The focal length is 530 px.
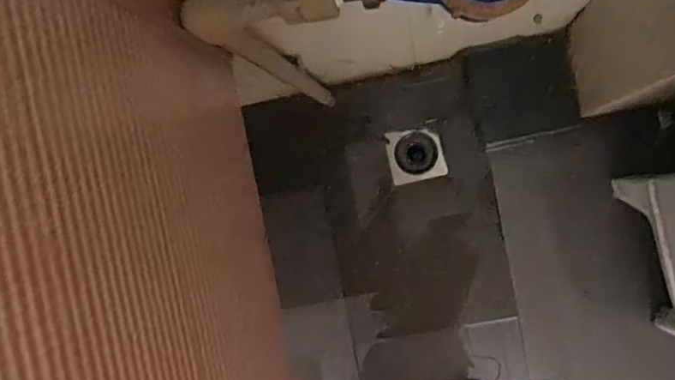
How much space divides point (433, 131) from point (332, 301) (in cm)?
36.1

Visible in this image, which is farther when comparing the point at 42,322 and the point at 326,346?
the point at 326,346

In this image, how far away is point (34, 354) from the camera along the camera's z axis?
1.278ft

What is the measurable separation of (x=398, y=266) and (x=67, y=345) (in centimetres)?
63.7

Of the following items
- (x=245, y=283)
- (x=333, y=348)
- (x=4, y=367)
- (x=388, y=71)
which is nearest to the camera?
(x=4, y=367)

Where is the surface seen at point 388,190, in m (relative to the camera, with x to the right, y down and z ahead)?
(0.094, 0.000, 0.953)

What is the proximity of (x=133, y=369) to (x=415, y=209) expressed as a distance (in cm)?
60.0

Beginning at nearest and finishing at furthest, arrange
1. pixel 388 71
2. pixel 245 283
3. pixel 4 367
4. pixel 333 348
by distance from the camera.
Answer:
pixel 4 367
pixel 245 283
pixel 388 71
pixel 333 348

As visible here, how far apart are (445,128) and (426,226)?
0.590ft

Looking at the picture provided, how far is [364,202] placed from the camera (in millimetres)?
973

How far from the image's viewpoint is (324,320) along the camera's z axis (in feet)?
3.241

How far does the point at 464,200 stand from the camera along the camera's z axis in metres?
0.917

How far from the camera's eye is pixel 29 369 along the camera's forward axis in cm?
38.6

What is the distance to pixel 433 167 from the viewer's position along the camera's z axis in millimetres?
917

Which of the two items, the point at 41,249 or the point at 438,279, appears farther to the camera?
the point at 438,279

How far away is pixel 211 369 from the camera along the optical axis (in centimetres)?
49.1

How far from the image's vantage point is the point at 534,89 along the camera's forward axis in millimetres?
818

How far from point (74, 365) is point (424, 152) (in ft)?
2.118

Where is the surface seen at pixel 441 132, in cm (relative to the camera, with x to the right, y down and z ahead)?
(18.2, -10.0, 90.8)

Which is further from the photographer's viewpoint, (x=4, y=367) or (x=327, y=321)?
(x=327, y=321)

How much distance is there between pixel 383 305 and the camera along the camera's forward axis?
0.962 m

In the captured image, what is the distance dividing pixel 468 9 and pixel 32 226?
34.2cm

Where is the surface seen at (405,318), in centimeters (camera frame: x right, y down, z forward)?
(12.5, 23.4, 95.6)
